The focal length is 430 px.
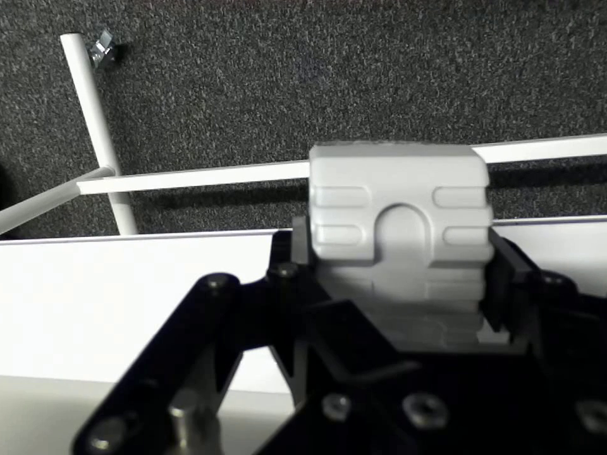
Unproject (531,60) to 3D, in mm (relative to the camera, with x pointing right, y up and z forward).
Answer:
(391, 287, 769)

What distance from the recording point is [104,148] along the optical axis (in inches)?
34.39

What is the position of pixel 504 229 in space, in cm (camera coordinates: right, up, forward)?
(10.0, -0.1, 22.3)

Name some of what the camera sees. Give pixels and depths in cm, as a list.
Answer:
- dark floor [261,74]: 86.1 cm

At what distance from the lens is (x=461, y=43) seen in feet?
2.553

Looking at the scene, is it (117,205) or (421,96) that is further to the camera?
(117,205)

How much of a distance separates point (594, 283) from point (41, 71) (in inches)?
43.34

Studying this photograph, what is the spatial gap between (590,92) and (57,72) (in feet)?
3.488

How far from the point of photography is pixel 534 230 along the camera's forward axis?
0.221 metres

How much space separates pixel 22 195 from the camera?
1.088 meters

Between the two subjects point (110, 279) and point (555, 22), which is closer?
point (110, 279)

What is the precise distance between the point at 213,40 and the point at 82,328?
713 millimetres

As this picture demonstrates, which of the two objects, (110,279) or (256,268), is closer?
(256,268)

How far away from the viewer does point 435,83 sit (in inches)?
31.87

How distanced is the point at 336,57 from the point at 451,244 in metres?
0.749

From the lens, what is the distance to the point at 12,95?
3.226 ft

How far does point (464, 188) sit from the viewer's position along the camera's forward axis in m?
0.151

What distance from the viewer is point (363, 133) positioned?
2.850ft
